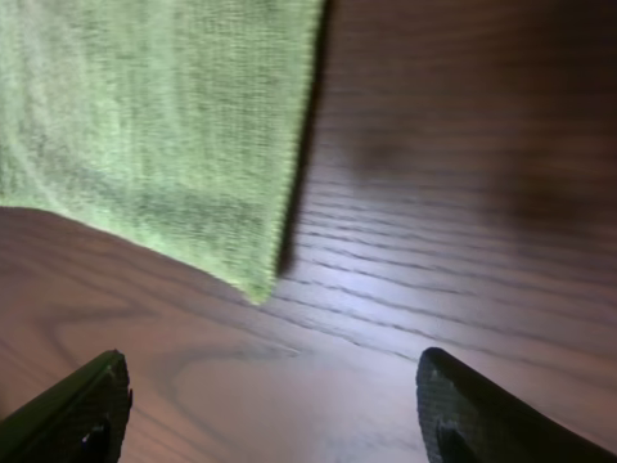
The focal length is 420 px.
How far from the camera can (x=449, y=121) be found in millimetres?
116

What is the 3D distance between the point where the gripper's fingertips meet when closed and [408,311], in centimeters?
6.2

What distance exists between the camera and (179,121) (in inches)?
5.96

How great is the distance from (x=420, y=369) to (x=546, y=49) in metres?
0.08

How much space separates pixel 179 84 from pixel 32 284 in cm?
17.1

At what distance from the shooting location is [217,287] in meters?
0.17

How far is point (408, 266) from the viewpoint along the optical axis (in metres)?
0.14

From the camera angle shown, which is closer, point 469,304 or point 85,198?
point 469,304

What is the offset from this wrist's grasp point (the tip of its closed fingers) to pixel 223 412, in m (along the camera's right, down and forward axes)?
(-0.031, 0.052, 0.102)

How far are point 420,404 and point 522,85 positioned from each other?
8.0 centimetres

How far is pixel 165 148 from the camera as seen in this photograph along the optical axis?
158mm

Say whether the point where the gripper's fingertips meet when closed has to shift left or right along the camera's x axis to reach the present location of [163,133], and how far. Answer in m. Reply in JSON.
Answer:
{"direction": "left", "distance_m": 0.046}

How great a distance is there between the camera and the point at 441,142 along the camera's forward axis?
11.9 centimetres

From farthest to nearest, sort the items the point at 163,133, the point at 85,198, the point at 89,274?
the point at 89,274, the point at 85,198, the point at 163,133

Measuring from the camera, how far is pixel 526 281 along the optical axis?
0.12 m

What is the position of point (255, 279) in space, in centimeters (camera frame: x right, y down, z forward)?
(-2.1, 1.8, 15.7)

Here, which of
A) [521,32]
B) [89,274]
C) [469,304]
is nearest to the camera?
[521,32]

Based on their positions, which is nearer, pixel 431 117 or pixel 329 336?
pixel 431 117

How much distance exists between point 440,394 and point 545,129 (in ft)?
0.23

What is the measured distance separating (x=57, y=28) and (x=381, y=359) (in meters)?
0.18

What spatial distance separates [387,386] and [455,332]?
0.113 feet

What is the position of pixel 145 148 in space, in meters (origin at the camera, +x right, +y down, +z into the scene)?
(-0.066, -0.033, 0.162)

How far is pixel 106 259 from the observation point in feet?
0.65

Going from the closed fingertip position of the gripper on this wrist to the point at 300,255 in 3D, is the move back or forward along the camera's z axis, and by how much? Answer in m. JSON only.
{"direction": "forward", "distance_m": 0.056}

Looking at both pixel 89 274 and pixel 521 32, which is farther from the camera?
pixel 89 274

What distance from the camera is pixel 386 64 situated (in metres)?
0.12

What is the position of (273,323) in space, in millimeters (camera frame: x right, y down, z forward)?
(-14, 36, 165)
